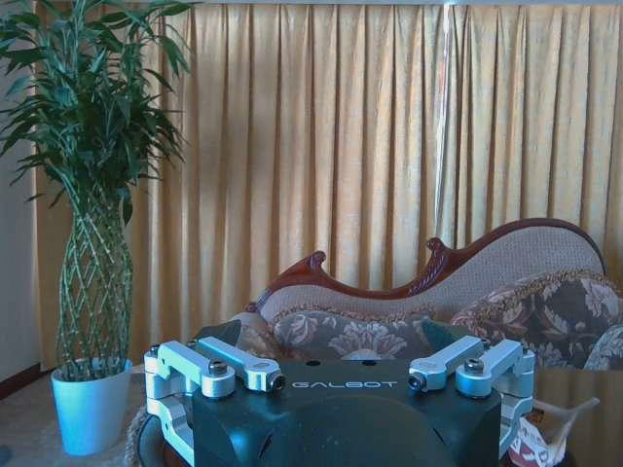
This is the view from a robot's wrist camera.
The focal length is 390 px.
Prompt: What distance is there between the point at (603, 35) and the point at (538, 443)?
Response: 2.84 m

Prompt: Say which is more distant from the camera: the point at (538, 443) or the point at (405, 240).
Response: The point at (405, 240)

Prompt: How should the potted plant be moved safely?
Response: Hold the pot, keep it upright

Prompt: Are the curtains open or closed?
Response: Almost fully closed

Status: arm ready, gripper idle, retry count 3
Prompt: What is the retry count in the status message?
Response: 3

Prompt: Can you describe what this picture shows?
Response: A black and silver robot gripper faces a carved wooden sofa with floral cushions, with a tall braided plant in a white pot on the left and long yellowish curtains behind.

